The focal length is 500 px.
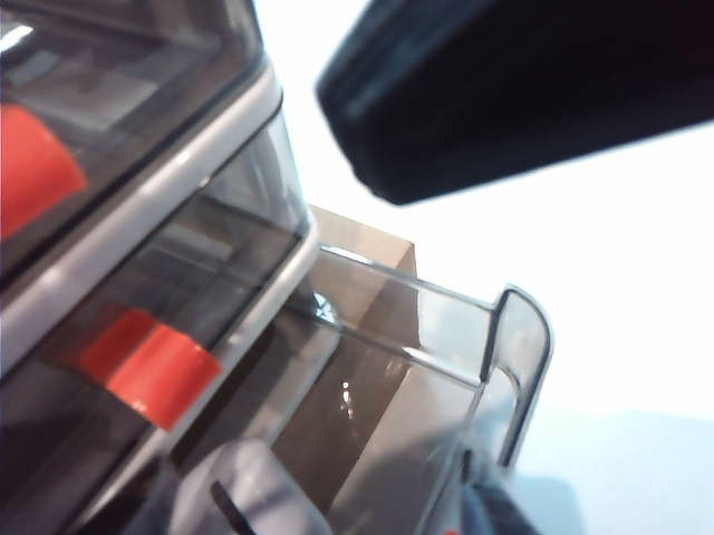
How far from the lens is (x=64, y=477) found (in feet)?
0.330

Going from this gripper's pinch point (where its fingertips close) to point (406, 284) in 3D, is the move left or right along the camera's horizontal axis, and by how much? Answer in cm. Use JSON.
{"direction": "right", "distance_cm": 2.7}

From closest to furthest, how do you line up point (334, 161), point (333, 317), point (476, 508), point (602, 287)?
point (476, 508) < point (333, 317) < point (602, 287) < point (334, 161)

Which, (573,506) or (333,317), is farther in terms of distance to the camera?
(573,506)

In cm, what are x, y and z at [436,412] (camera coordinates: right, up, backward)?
(3.6, -7.3, -25.7)

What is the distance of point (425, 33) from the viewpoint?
0.129ft

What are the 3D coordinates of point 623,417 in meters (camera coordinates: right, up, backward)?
(0.125, -0.072, -0.248)

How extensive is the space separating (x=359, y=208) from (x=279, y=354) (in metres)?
0.196

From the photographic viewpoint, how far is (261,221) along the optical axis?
5.20 inches

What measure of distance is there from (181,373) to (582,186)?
316 millimetres

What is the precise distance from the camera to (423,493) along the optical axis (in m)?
0.233

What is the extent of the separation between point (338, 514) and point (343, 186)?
0.221 metres

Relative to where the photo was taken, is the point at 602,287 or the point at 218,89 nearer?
the point at 218,89

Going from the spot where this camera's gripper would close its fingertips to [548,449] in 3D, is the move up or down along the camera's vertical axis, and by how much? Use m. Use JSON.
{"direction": "down", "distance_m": 0.048}

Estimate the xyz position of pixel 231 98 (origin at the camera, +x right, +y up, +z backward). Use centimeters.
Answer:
(-2.7, 3.4, -10.3)

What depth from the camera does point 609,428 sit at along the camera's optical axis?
24.5cm

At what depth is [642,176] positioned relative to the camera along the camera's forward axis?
343 millimetres

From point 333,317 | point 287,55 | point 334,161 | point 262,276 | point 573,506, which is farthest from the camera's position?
point 287,55

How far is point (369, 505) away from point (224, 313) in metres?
0.147

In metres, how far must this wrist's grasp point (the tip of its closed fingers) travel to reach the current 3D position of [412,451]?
0.162

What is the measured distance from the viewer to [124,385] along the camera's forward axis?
0.092 metres

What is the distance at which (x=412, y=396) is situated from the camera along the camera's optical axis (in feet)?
0.865

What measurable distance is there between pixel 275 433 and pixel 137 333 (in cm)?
8.8

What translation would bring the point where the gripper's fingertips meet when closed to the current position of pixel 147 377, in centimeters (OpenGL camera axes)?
(-3.1, 1.8, 0.2)

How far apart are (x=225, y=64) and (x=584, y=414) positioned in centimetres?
23.0

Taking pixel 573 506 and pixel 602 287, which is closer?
pixel 573 506

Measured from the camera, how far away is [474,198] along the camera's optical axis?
347 millimetres
